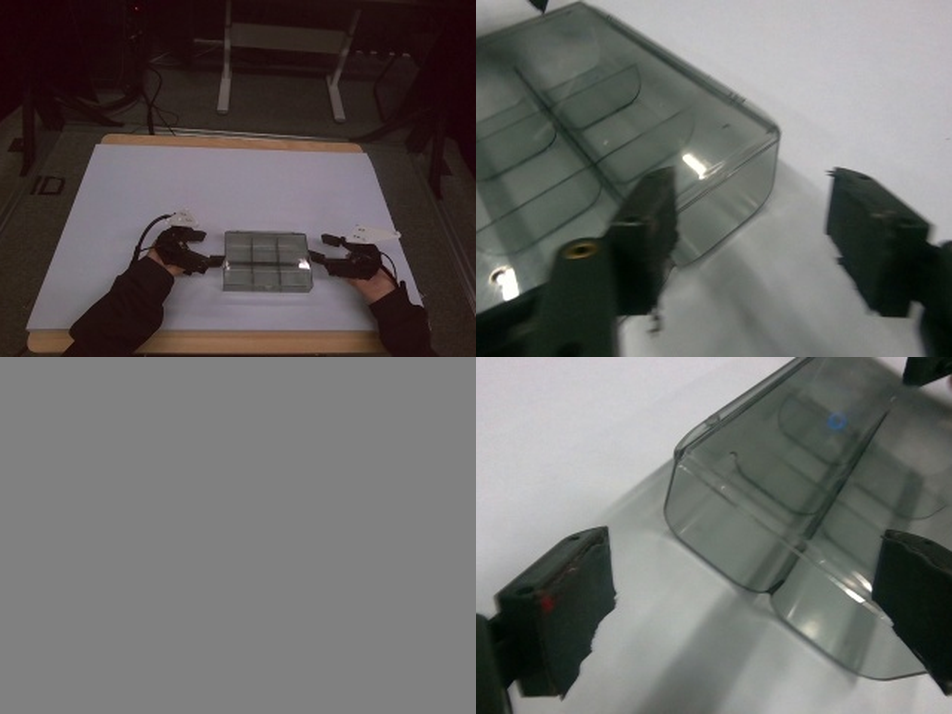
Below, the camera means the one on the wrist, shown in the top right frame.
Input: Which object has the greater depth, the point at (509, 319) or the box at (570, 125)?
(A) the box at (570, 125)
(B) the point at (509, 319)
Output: A
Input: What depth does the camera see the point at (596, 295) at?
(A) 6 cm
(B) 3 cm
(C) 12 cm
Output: A
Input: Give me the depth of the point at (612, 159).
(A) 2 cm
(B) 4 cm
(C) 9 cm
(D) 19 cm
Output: D
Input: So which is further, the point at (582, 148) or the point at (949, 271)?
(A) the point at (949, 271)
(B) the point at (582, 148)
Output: B
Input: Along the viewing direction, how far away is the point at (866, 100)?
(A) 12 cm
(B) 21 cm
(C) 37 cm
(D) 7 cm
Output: B
